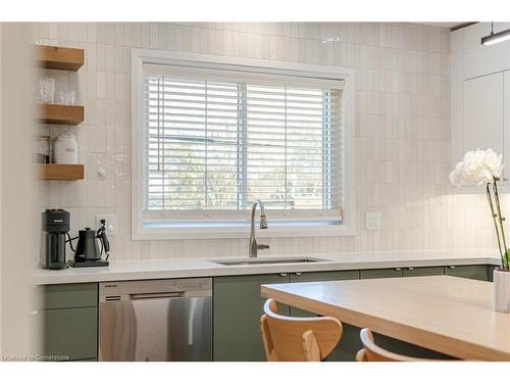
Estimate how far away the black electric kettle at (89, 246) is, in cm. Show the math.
Edge pixels: (101, 219), (101, 266)
True size ≈ 26.0 cm
Apparent size = 266 − 219 = 47 px
Focal length ≈ 650 px
Depth = focal length × true size ÷ apparent size = 650 × 26.0 ÷ 47 = 359.6 cm
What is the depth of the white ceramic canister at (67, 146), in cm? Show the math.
Edge pixels: (66, 132), (66, 164)
True size ≈ 17.9 cm
Apparent size = 164 − 132 = 32 px
Depth = focal length × true size ÷ apparent size = 650 × 17.9 ÷ 32 = 363.6 cm
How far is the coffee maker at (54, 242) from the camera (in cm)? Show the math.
Edge pixels: (56, 208), (54, 269)
True size ≈ 31.4 cm
Apparent size = √((56 − 54)² + (269 − 208)²) = 61 px
Depth = focal length × true size ÷ apparent size = 650 × 31.4 ÷ 61 = 334.6 cm
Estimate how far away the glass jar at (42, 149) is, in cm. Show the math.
Edge pixels: (43, 135), (43, 163)
True size ≈ 15.8 cm
Apparent size = 163 − 135 = 28 px
Depth = focal length × true size ÷ apparent size = 650 × 15.8 ÷ 28 = 366.8 cm
